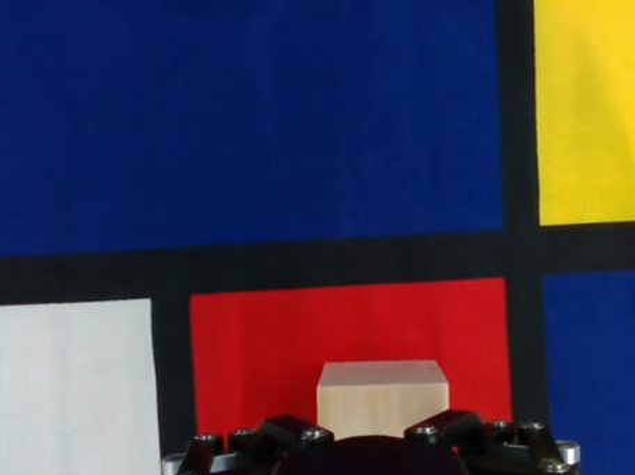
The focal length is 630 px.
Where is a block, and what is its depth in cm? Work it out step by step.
Pixel: (378, 396)
Edge pixels: (318, 400), (448, 397)
Apparent span = √((448 − 318)² + (400 − 397)²) = 130 px
Real span ≈ 6.0 cm
Depth = focal length × real span ÷ apparent span = 630 × 6.0 ÷ 130 = 29.1 cm
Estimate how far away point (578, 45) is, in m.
0.348
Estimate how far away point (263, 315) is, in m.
0.345
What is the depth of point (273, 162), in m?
0.345
